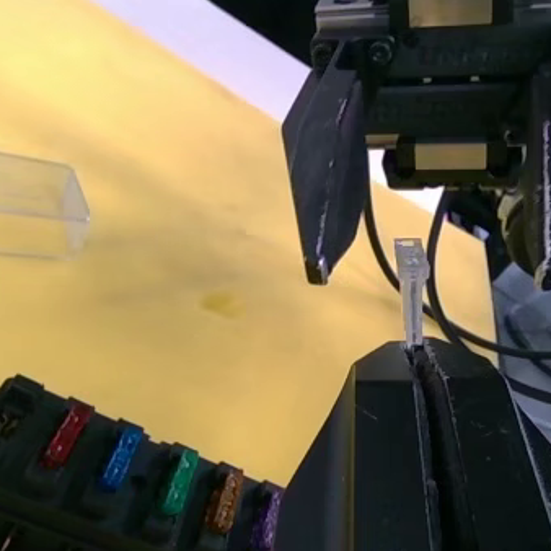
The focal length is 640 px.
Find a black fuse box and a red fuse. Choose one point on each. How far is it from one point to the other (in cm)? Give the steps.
Black fuse box: at (48, 499), depth ≈ 16.2 cm
Red fuse: at (54, 455), depth ≈ 16.5 cm
Offset in the image plane ≈ 1.0 cm
Depth offset = 16.5 - 16.2 = 0.3 cm
Total distance = sqrt(offset in the image plane^2 + depth offset^2) = sqrt(1.0^2 + 0.3^2) = 1.0 cm
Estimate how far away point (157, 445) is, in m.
0.19
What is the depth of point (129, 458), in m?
0.18
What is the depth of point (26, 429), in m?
0.17
